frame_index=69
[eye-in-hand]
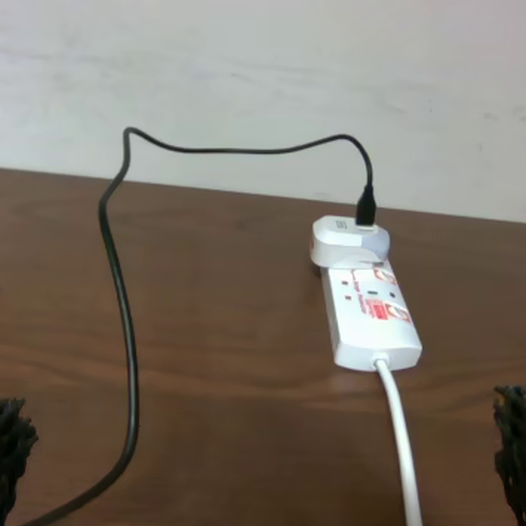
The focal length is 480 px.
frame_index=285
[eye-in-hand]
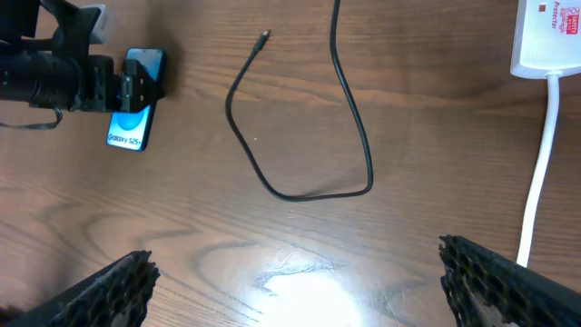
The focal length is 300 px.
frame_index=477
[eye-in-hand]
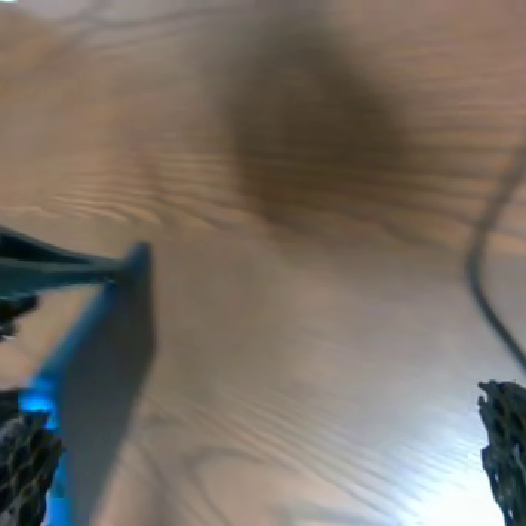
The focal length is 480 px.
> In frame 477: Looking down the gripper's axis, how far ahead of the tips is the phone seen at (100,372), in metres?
The phone seen at (100,372): 0.085 m.
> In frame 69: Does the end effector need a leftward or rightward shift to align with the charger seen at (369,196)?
Right, judging by the image.
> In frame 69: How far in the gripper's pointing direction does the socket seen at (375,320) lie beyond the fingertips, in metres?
0.244 m or so.
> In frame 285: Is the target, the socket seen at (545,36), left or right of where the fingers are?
I'm going with right.
